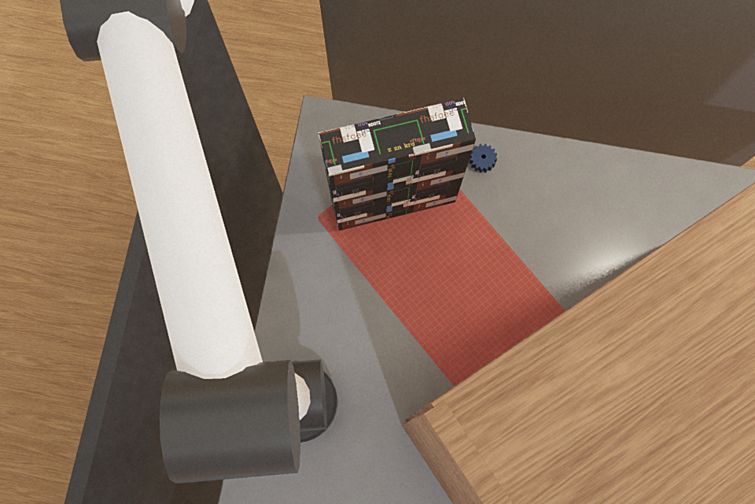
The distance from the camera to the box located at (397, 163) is 1.01m.
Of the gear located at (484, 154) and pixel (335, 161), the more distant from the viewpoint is the gear located at (484, 154).
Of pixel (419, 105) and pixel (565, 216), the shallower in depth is pixel (565, 216).
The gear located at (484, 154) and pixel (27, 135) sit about 1.31m from each other.
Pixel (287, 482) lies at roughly 1.18m from the camera.
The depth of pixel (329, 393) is 1.17m.
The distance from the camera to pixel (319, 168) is 1.28m.
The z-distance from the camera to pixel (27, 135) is 2.05m.
